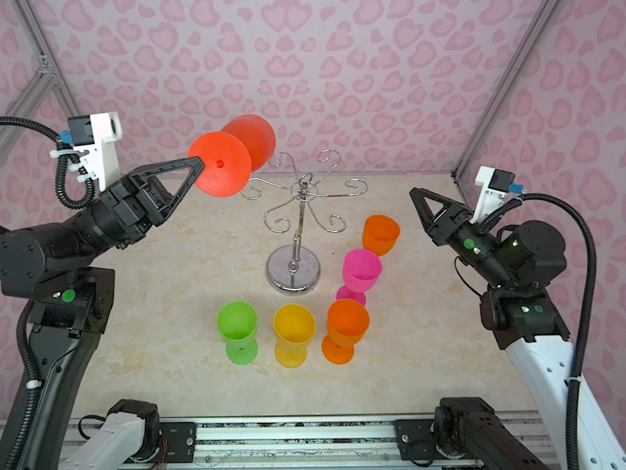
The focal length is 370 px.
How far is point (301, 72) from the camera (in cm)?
99.6
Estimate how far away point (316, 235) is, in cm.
107.3
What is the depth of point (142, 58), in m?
0.958
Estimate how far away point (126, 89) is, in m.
1.024
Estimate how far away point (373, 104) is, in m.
1.069
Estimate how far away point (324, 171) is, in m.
1.264
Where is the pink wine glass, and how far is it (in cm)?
(361, 269), 87.6 cm
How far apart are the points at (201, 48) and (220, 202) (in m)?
0.445
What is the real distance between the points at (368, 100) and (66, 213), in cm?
91.9
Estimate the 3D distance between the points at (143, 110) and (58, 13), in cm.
29.9
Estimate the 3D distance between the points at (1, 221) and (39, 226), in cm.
54.2
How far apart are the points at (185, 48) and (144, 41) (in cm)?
10.2
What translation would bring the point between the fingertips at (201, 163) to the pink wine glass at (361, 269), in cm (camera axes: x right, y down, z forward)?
30.5, 20.0, 44.8
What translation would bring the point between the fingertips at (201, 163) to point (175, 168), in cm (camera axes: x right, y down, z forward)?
-2.8, 0.7, -0.7
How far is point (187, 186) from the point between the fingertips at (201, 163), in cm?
3.2
